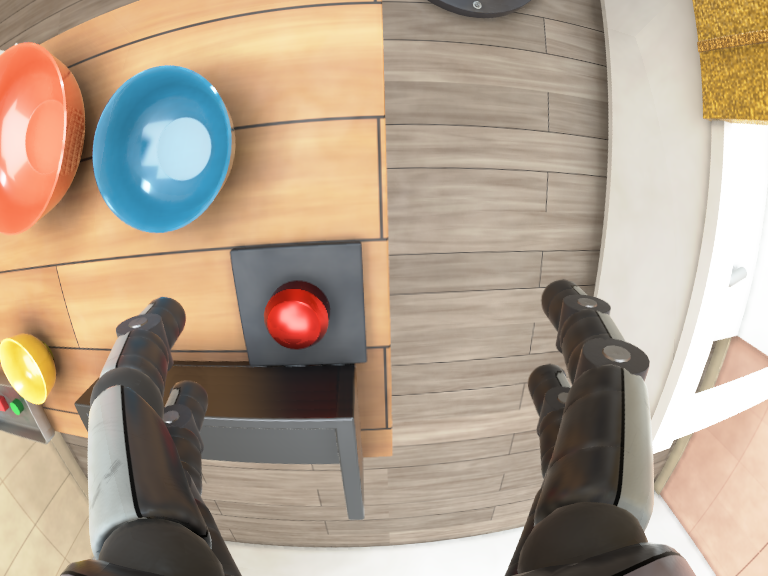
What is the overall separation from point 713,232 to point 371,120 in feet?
2.544

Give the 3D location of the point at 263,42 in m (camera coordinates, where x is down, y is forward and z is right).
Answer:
(-0.177, 0.218, -0.087)

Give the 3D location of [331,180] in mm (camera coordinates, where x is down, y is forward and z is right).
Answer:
(-77, 257, -38)

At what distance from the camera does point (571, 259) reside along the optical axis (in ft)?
3.823

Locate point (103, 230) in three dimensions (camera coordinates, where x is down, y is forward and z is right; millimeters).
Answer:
(-49, 254, -241)

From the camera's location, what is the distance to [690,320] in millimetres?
647

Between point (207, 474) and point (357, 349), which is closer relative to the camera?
point (357, 349)

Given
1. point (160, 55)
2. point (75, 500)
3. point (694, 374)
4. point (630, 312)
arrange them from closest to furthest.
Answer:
1. point (160, 55)
2. point (694, 374)
3. point (630, 312)
4. point (75, 500)

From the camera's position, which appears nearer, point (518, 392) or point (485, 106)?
point (485, 106)

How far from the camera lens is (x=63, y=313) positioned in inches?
10.88

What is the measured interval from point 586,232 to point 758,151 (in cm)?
100.0

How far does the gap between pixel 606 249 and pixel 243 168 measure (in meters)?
1.109

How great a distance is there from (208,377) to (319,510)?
1.589 metres

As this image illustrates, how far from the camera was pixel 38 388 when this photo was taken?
0.916ft

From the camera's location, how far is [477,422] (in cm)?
137.6

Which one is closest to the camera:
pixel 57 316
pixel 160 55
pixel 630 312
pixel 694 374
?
pixel 160 55

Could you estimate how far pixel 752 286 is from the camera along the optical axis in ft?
3.694

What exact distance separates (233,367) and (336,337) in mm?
94

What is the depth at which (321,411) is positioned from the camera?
0.789ft

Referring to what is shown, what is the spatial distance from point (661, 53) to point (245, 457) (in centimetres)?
116.3

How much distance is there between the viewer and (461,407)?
1.343 m

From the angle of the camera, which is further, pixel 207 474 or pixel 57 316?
pixel 207 474

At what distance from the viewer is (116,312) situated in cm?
28.0
